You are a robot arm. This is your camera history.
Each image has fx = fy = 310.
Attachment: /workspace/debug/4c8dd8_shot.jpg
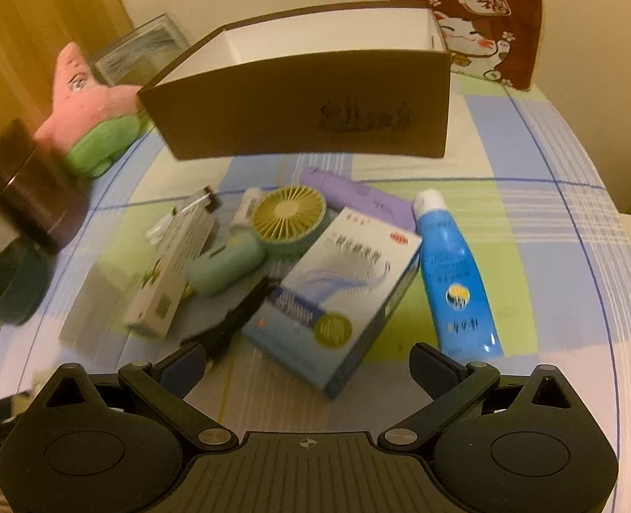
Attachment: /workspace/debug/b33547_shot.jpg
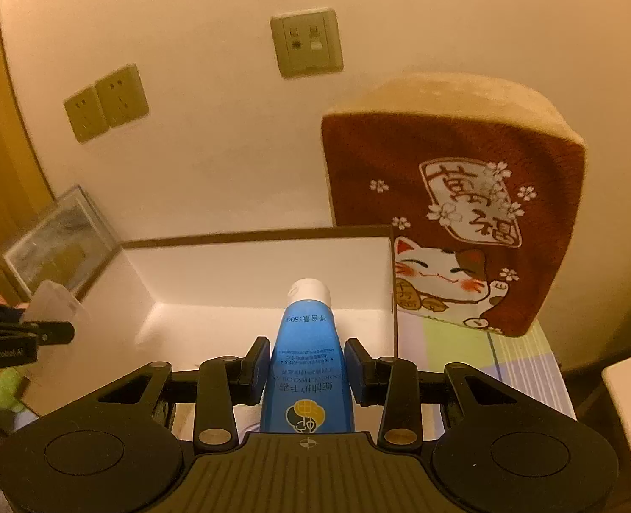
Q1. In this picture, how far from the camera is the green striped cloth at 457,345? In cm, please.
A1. about 30.5 cm

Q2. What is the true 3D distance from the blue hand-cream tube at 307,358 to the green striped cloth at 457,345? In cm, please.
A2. about 24.3 cm

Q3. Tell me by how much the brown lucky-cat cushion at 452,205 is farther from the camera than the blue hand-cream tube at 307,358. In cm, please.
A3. about 12.5 cm

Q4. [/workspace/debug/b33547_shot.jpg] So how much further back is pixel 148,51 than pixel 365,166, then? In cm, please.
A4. about 7.8 cm

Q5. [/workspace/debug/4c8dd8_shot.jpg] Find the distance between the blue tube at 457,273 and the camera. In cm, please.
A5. about 21.4 cm

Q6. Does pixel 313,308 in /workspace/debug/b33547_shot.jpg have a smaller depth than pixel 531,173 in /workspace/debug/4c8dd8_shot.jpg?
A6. yes

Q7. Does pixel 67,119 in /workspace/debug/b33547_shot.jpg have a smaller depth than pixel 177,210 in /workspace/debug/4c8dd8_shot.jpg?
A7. no

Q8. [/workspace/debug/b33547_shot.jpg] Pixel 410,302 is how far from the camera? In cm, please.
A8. about 33.6 cm

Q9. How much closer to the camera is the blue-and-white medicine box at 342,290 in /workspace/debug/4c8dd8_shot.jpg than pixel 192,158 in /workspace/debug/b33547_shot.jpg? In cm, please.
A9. 26.2 cm

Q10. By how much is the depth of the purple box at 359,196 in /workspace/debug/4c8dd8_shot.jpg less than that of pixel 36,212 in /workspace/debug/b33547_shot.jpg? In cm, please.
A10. 17.2 cm

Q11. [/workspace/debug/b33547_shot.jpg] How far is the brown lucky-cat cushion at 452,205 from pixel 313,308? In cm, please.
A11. about 16.9 cm

